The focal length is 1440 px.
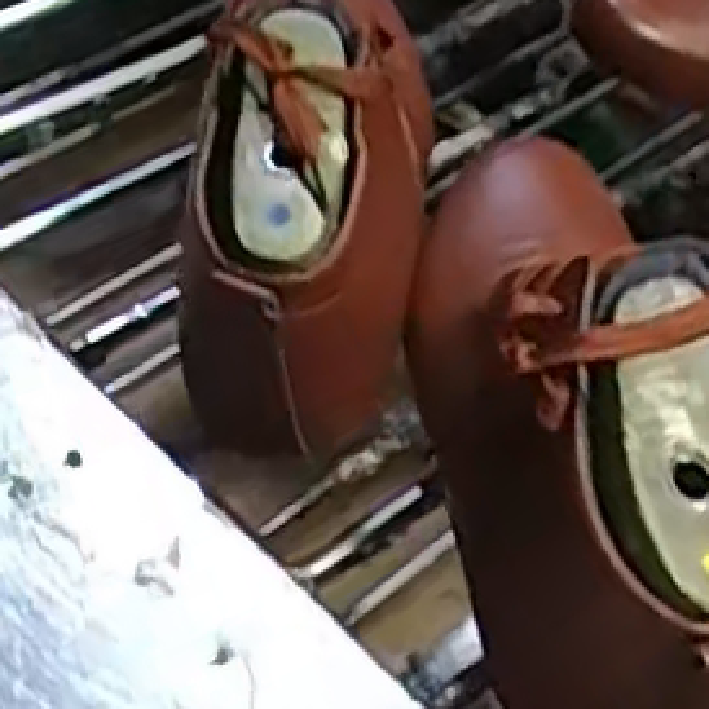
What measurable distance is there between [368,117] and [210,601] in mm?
179

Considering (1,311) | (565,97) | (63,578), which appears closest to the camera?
(63,578)

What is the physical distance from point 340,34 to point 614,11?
0.23 metres

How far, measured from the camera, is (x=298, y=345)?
0.49 meters

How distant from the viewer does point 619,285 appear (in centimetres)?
45.3

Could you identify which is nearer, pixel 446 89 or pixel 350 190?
pixel 350 190

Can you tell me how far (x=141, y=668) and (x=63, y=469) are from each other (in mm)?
78

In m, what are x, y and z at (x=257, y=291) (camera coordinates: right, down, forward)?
(-0.031, -0.020, 0.462)

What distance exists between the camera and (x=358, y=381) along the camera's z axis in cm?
52.8

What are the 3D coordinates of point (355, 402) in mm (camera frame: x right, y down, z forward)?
(0, 18, 536)

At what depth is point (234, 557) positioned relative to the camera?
461 millimetres

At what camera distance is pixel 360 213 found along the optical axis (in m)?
0.50

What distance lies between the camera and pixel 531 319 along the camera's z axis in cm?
45.0

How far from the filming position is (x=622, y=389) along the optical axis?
17.04 inches

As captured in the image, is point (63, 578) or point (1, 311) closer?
point (63, 578)

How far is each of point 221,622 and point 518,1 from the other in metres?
0.45

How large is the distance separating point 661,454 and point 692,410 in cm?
2.1

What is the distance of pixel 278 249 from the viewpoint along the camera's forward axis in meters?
0.47

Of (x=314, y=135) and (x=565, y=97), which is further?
(x=565, y=97)

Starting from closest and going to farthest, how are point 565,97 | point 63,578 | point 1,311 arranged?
point 63,578 → point 1,311 → point 565,97

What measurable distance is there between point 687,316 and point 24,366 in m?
0.23

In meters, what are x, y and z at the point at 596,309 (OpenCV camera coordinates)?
(0.074, -0.014, 0.447)

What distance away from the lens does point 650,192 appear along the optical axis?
2.320ft
